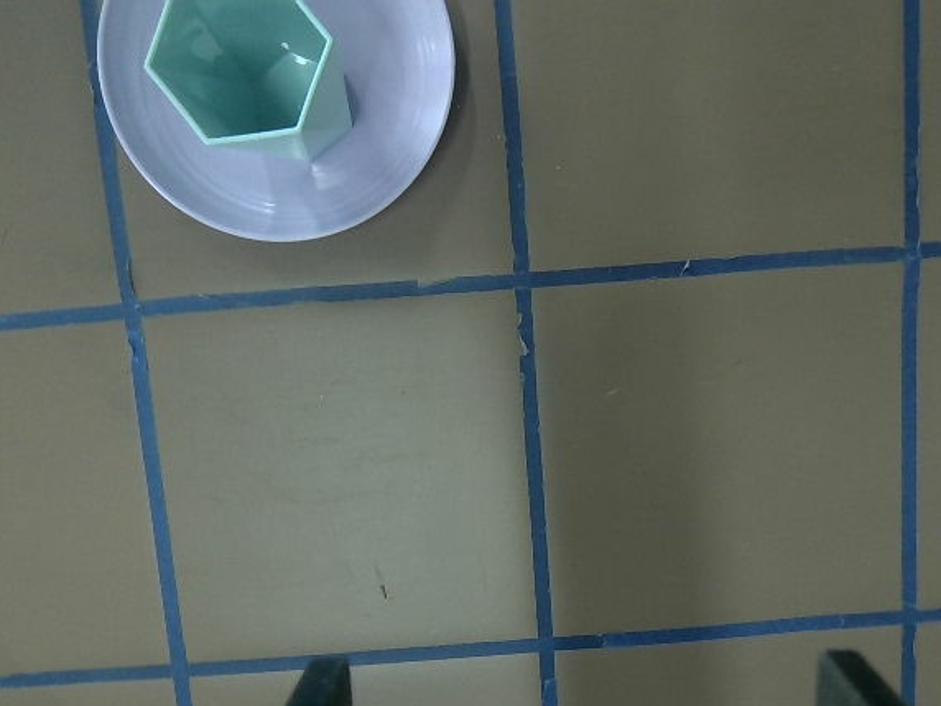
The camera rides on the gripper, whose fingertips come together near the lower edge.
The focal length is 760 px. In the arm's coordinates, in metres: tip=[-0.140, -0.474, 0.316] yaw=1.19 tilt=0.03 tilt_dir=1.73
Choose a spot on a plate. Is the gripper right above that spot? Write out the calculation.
Plate: at (395, 41)
Going straight down, the gripper lands at: (531, 437)
Gap right in the picture ~ -0.077 m
Gap up in the picture ~ 0.237 m
Picture right, in the arm's axes = (cos(yaw), sin(yaw)) = (cos(1.19), sin(1.19)) = (0.372, 0.928)
Picture up, in the arm's axes = (-sin(yaw), cos(yaw)) = (-0.928, 0.372)
Move = gap right * picture right + gap up * picture up = -0.077 * (0.372, 0.928) + 0.237 * (-0.928, 0.372) = (-0.249, 0.017) m
Goal = tip + move = (-0.140, -0.474) + (-0.249, 0.017) = (-0.389, -0.457) m
Distance to move = sqrt((-0.249)**2 + 0.017**2) = 0.250 m
Lined up (within 0.02 m)? 0.250 >= 0.02, so no
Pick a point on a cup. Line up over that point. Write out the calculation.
Cup: at (249, 69)
Going straight down, the gripper lands at: (531, 437)
Gap right in the picture ~ -0.159 m
Gap up in the picture ~ 0.219 m
Picture right, in the arm's axes = (cos(yaw), sin(yaw)) = (cos(1.19), sin(1.19)) = (0.372, 0.928)
Picture up, in the arm's axes = (-sin(yaw), cos(yaw)) = (-0.928, 0.372)
Move = gap right * picture right + gap up * picture up = -0.159 * (0.372, 0.928) + 0.219 * (-0.928, 0.372) = (-0.262, -0.066) m
Goal = tip + move = (-0.140, -0.474) + (-0.262, -0.066) = (-0.402, -0.540) m
Distance to move = sqrt((-0.262)**2 + (-0.066)**2) = 0.270 m
Already lined up (within 0.02 m)? 0.270 >= 0.02, so no
